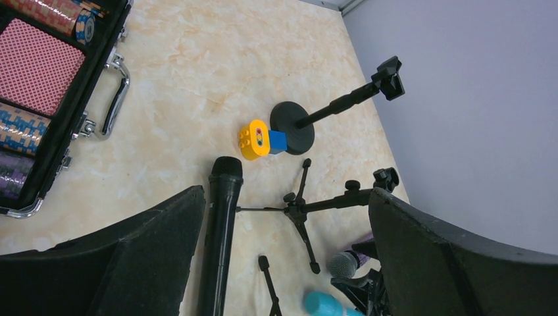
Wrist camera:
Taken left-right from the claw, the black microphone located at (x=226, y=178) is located 3 inches left.
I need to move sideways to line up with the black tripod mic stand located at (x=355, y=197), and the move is 4 inches right.
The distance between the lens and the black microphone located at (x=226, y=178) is 15 inches.
